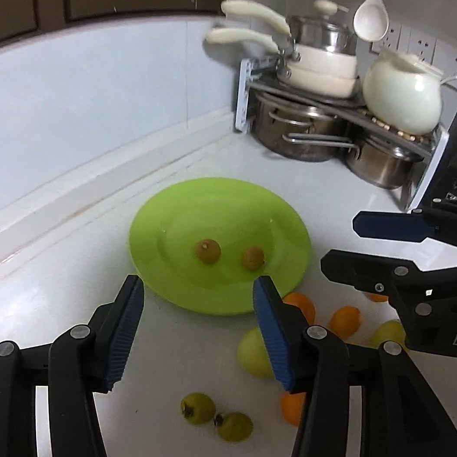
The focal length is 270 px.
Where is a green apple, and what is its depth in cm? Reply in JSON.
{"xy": [251, 351], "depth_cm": 19.3}
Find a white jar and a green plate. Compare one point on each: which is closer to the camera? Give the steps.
White jar: pixel (401, 101), depth ≈ 29.6 cm
Green plate: pixel (232, 201), depth ≈ 38.0 cm
Comparison: 29.6 < 38.0
Answer: white jar
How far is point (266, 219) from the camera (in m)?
0.35
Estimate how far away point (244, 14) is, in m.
0.34
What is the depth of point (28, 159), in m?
0.28
